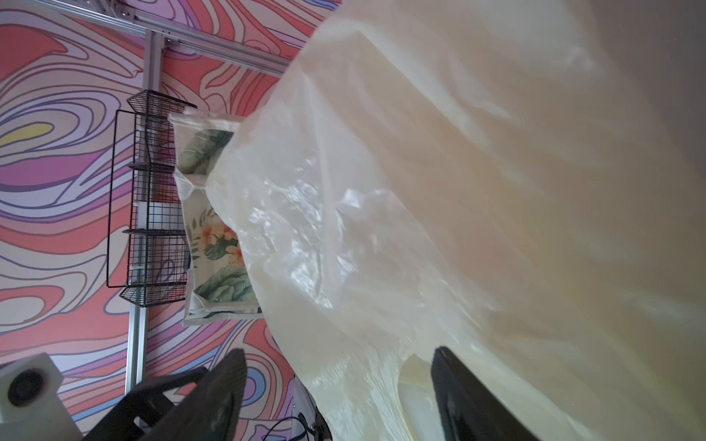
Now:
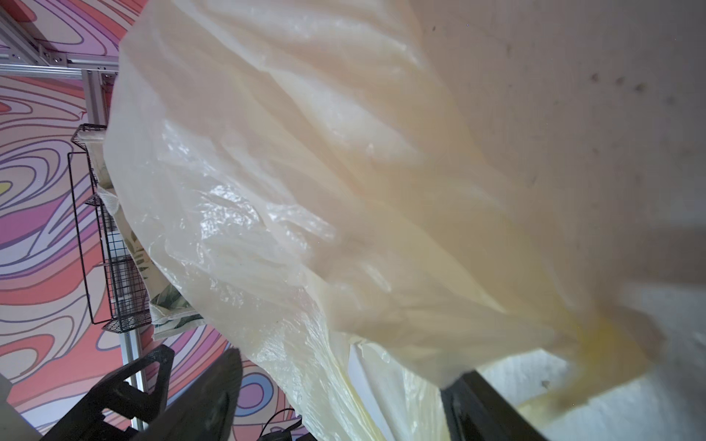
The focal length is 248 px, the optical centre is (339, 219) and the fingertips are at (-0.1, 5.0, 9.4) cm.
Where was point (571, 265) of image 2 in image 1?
out of view
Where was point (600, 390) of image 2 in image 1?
out of view
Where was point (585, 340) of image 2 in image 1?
out of view
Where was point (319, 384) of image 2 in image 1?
[372, 423]
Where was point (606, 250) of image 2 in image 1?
out of view
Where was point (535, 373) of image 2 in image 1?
out of view
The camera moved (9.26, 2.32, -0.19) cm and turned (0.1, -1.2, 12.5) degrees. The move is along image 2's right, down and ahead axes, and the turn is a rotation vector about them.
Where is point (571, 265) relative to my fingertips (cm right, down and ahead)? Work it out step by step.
Same point in image 1: out of view, so can't triangulate
Depth by eye ≈ 8.8 cm
Right of the camera = (x − centre x) × depth ÷ focal length = (571 − 339) × 8.8 ÷ 248 = 8.2 cm
Down from the camera = (y − centre y) × depth ÷ focal length = (265 − 219) × 8.8 ÷ 248 = 1.6 cm
Offset = (right, down, depth) − fingertips = (8.2, 1.6, 8.8) − (-0.1, 5.0, 9.4) = (8.3, -3.4, -0.6) cm
Between the fingers? no
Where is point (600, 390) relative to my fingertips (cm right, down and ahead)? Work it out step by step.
Same point in image 1: out of view, so can't triangulate
Depth by eye ≈ 8.5 cm
Right of the camera ≈ 9.1 cm
Down from the camera ≈ 5.5 cm
Offset = (right, down, depth) − fingertips = (9.1, 5.5, 8.5) − (-0.1, 5.0, 9.4) = (9.2, 0.5, -0.9) cm
Between the fingers? no
